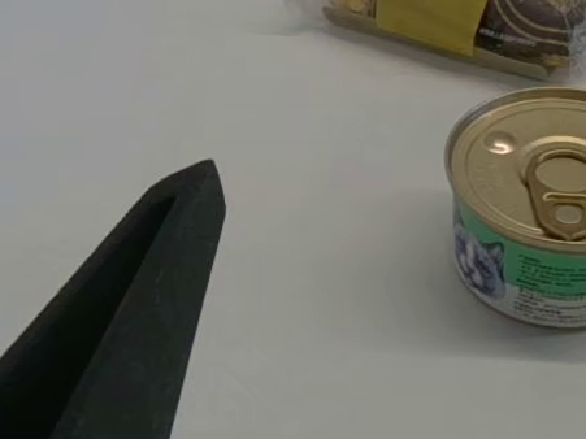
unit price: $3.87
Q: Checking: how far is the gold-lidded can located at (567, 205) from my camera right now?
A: 23.6 cm
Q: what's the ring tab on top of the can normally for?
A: pulling the lid open
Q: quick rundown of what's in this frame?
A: A dark pointed gripper finger reaches in from the lower left over a white surface, with a ring-pull can on the right and part of a clear-wrapped package at the top.
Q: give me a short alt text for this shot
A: Gripper fingertip near a can on a white surface
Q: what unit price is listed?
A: $3.87
